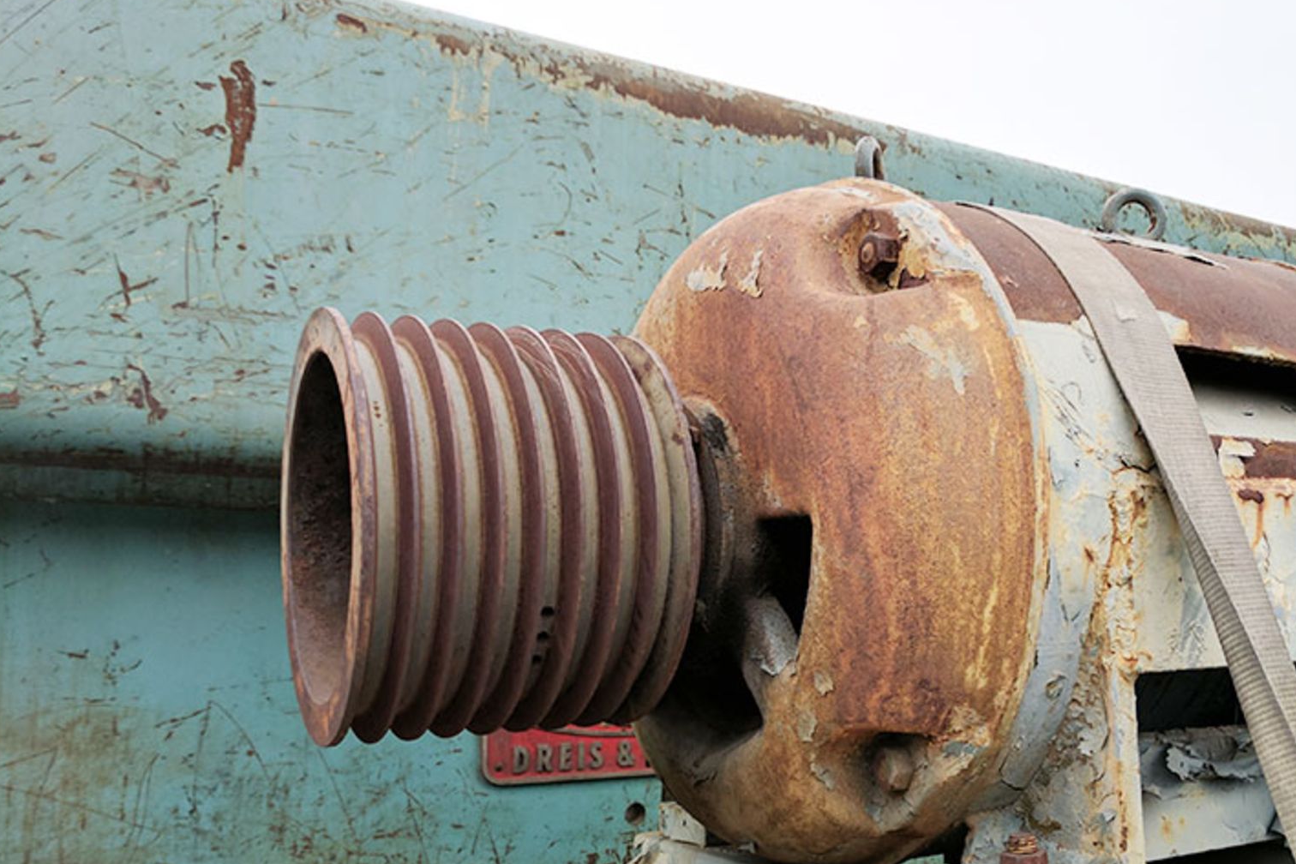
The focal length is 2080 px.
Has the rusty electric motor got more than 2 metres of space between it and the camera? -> no
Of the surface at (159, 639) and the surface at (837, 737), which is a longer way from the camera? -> Of the pair the surface at (159, 639) and the surface at (837, 737), the one farther out is the surface at (159, 639).
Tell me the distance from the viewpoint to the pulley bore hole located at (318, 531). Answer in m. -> In camera coordinates, the pulley bore hole located at (318, 531) has a depth of 1.47 metres.
